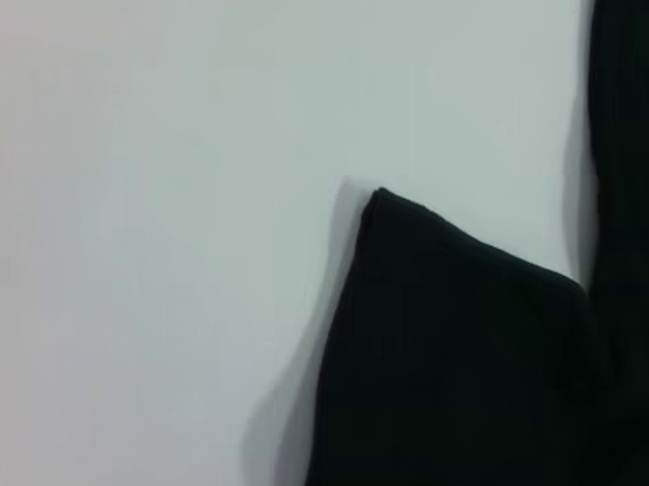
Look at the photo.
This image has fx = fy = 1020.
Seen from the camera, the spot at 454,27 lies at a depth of 11.9 inches.
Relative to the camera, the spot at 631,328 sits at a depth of 11.7 inches.
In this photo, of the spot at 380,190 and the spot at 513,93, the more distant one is the spot at 513,93.
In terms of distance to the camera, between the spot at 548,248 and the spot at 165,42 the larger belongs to the spot at 548,248.
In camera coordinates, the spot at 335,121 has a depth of 10.4 inches.
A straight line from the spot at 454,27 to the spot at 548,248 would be 2.8 inches long.
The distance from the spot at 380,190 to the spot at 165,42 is 2.6 inches.
